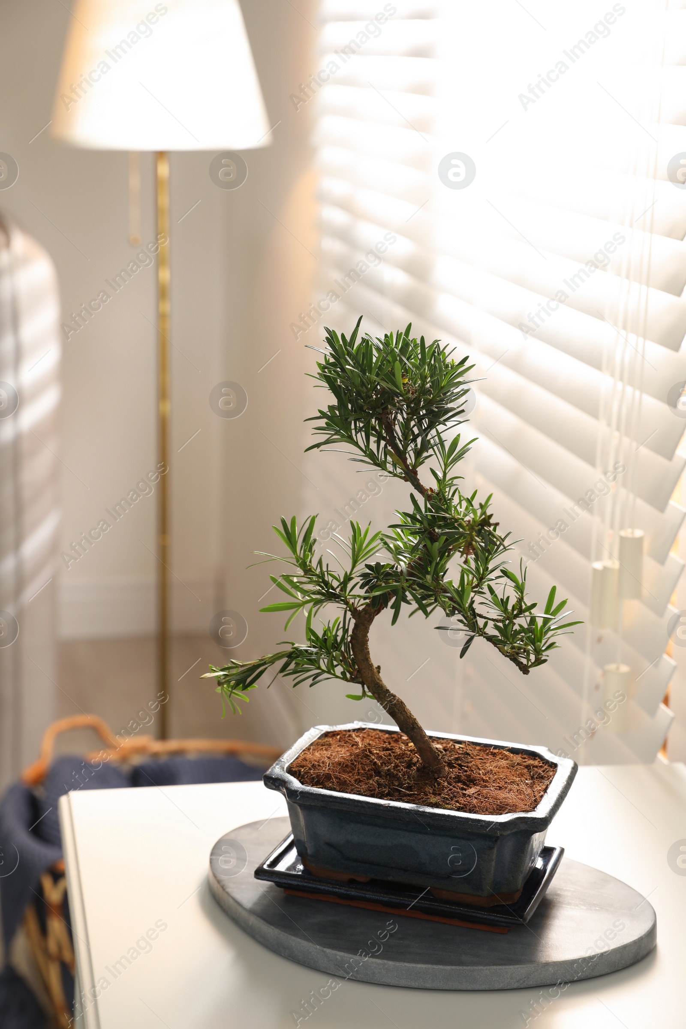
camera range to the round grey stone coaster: 39 inches
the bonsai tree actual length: 11 inches
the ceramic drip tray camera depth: 41 inches
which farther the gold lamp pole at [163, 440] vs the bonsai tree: the gold lamp pole
